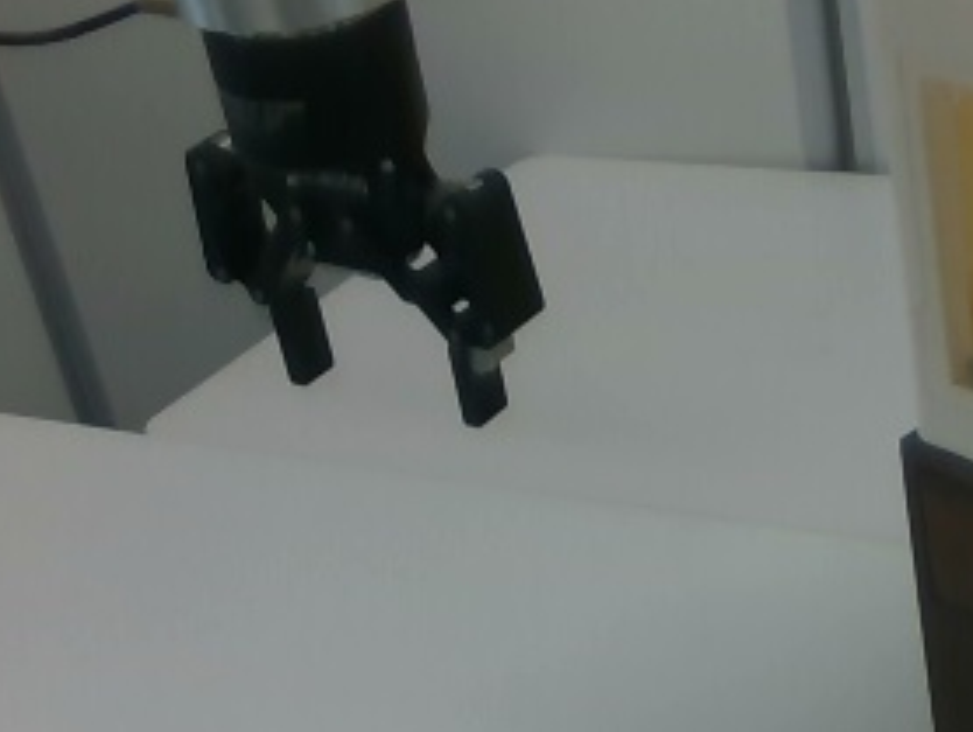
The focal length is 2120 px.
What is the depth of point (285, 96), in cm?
76.5
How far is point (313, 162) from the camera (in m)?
0.779
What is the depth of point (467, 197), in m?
0.787
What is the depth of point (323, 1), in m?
0.741
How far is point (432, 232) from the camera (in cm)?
83.4
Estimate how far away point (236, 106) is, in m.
0.778
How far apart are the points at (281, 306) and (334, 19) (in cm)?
15.2
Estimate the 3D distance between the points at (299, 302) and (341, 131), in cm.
12.1
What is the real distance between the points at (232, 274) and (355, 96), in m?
0.133
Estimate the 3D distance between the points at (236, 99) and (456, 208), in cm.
8.8
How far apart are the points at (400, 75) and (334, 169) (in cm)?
4.3
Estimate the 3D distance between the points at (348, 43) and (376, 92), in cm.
2.0
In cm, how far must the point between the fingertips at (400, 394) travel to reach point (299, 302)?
5.6
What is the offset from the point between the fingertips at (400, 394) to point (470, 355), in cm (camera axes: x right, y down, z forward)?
3.6, -1.0, -4.6
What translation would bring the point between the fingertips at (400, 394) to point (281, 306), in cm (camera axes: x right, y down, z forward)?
-4.8, -3.5, -0.5
